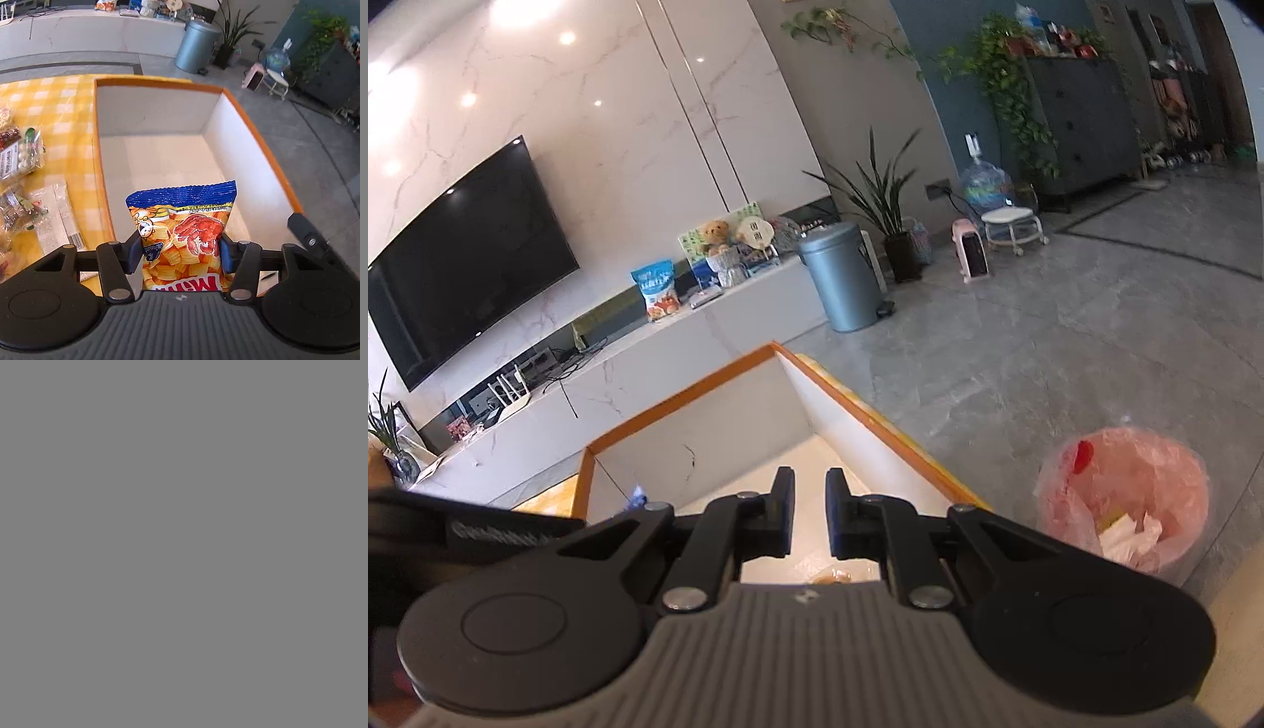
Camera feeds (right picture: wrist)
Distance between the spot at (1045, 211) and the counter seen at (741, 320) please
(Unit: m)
About 1.890m.
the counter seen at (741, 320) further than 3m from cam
No.
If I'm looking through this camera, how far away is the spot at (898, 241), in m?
1.806m.
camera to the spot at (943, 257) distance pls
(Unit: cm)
Approximately 196.2cm.
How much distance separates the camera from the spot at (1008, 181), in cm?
Close to 179.6cm.
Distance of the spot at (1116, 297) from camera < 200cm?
Yes.
